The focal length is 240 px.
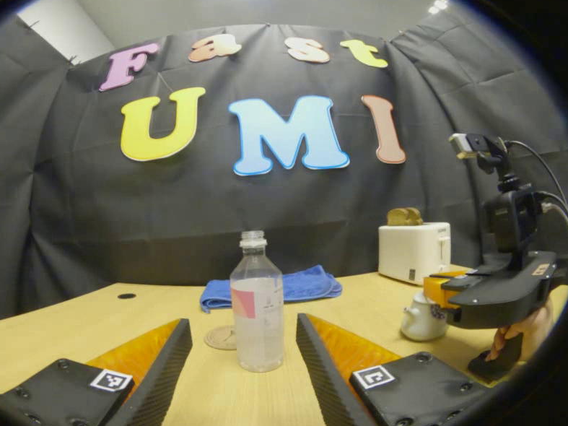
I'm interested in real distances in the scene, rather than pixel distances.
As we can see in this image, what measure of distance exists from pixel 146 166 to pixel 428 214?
1.065 m

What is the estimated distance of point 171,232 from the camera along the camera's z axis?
0.657m

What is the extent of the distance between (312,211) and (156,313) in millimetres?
547

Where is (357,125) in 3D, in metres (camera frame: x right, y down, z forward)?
(0.285, -0.359, 0.770)

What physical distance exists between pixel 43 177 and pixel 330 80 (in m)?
1.319

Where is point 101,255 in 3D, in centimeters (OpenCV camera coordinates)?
(-64.8, 17.3, 62.5)

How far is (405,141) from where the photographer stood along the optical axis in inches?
31.71

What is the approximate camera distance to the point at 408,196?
0.782 meters

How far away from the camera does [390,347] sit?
0.256 metres

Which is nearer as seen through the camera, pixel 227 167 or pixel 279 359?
pixel 279 359

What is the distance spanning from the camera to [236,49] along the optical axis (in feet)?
2.425

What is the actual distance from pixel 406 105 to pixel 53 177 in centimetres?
159.6

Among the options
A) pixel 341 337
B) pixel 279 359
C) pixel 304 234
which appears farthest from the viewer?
pixel 304 234

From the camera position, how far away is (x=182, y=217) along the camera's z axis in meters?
0.662

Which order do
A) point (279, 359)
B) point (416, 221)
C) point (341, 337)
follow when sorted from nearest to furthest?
point (341, 337)
point (279, 359)
point (416, 221)

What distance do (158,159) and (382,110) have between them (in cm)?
88.9

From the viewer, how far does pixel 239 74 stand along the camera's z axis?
0.721 metres

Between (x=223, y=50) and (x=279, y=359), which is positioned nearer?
(x=279, y=359)

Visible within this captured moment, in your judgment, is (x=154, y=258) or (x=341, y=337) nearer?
(x=341, y=337)

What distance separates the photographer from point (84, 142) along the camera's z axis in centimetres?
63.1

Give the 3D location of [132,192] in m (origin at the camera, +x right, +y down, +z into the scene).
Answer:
(-0.503, -0.085, 0.650)

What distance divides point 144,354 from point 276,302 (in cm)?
18.2

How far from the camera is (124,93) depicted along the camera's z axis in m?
0.681
